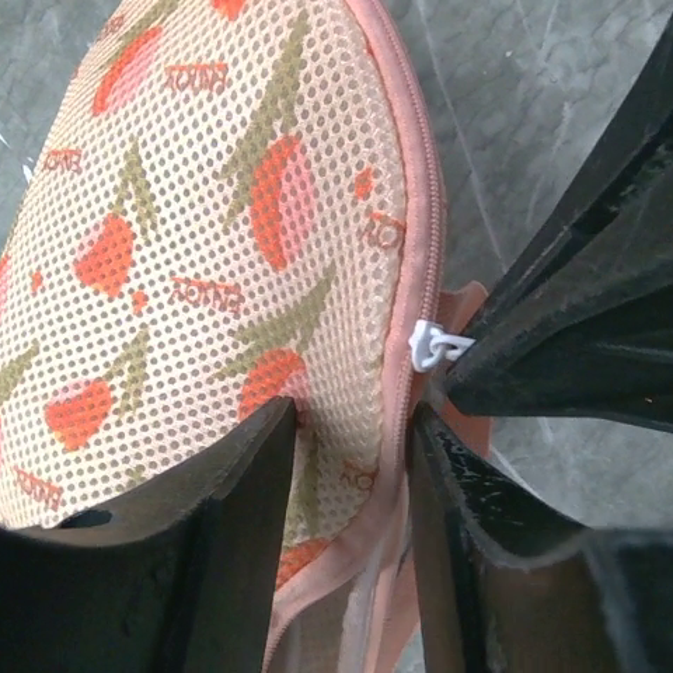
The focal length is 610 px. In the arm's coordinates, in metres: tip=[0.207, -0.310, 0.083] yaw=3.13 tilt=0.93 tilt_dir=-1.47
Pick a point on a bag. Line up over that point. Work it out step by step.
Bag: at (222, 260)
Going straight down, the gripper lands at: (350, 411)
Gap right in the picture ≈ -0.032 m
Gap up in the picture ≈ 0.037 m
Picture right, in the arm's axes = (cos(yaw), sin(yaw)) = (cos(3.13), sin(3.13)) = (-1.000, 0.012)
Picture up, in the arm's axes = (-sin(yaw), cos(yaw)) = (-0.012, -1.000)
Move = gap right × picture right + gap up × picture up = -0.032 × (-1.000, 0.012) + 0.037 × (-0.012, -1.000) = (0.032, -0.037) m
New position = tip + move = (0.207, -0.310) + (0.032, -0.037) = (0.239, -0.347) m
Length of the move = √(0.032² + (-0.037)²) = 0.049 m
Lined up already (within 0.02 m)? 0.049 ≥ 0.02, so no
